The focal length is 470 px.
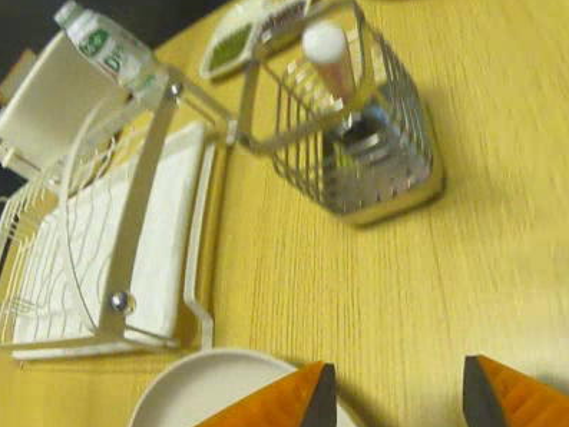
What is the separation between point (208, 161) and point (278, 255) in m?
0.131

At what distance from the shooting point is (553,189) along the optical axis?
20.1 centimetres

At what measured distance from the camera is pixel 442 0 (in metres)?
0.347

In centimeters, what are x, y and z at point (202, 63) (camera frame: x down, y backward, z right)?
(-20.1, -53.6, -10.6)

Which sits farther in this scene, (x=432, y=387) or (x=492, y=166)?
(x=492, y=166)

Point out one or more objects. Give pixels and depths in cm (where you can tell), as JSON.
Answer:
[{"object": "dish rack", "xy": [86, 254], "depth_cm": 50.0}, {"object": "spoon", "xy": [334, 66]}, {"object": "plate", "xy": [215, 396], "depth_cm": 27.3}, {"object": "wire basket", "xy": [344, 131]}]

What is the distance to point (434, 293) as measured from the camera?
0.221 metres

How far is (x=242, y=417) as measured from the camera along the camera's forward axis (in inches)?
4.45

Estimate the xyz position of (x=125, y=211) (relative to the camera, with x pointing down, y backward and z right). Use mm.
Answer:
(0, -302, -107)

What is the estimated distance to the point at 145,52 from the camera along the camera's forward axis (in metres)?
0.553

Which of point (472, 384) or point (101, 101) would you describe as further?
point (101, 101)

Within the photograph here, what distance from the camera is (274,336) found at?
281mm

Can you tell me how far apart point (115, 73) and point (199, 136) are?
0.218m

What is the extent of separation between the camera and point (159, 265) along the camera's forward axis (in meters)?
0.389

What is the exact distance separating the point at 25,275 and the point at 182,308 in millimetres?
418

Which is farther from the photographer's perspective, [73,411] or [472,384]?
[73,411]

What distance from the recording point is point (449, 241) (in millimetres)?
230

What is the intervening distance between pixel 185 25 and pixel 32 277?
53.1 cm
